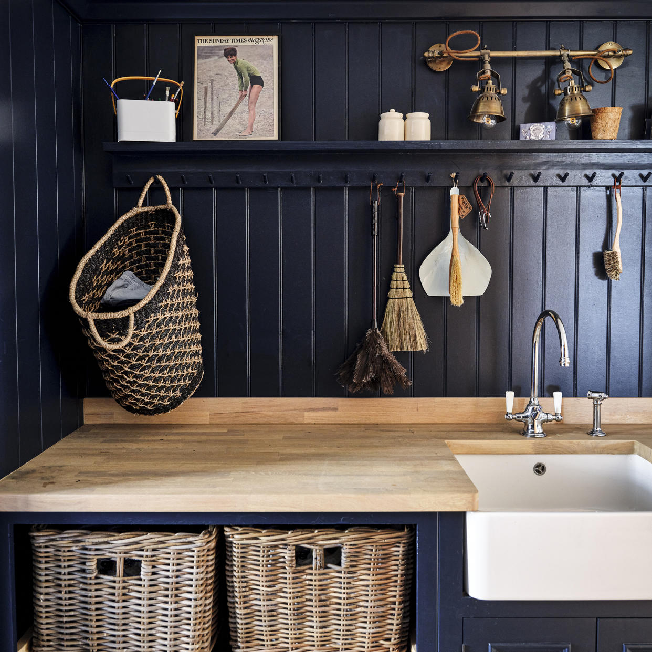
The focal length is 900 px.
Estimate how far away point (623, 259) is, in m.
2.702
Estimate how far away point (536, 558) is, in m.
2.120
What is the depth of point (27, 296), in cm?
233.5
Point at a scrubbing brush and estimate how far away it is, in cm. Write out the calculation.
Position in the image: (616, 247)
Edge pixels: (613, 280), (619, 182)
Span in pixels = sqrt((619 - 613)**2 + (280 - 182)**2) = 98 px
Physical span ~ 28.9 cm
Distance = focal length * physical span / span in pixels = 900 * 28.9 / 98 = 265.4 cm
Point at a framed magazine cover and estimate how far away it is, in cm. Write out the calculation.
Position in the image: (235, 87)
Edge pixels: (234, 139), (238, 35)
Span in pixels = sqrt((238 - 234)**2 + (139 - 35)**2) = 104 px
Physical span ~ 30.8 cm
Distance = focal length * physical span / span in pixels = 900 * 30.8 / 104 = 266.5 cm
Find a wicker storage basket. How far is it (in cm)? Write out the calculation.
Position in the image: (154, 323)
Edge pixels: (146, 183), (152, 412)
Span in pixels = sqrt((152 - 146)**2 + (412 - 183)**2) = 229 px
Physical span ~ 62.7 cm
Distance = focal length * physical span / span in pixels = 900 * 62.7 / 229 = 246.4 cm
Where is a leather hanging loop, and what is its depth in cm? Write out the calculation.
Position in the image: (479, 201)
Edge pixels: (484, 173), (485, 229)
Span in pixels = sqrt((485 - 484)**2 + (229 - 173)**2) = 56 px
Physical span ~ 16.6 cm
Distance = focal length * physical span / span in pixels = 900 * 16.6 / 56 = 266.8 cm
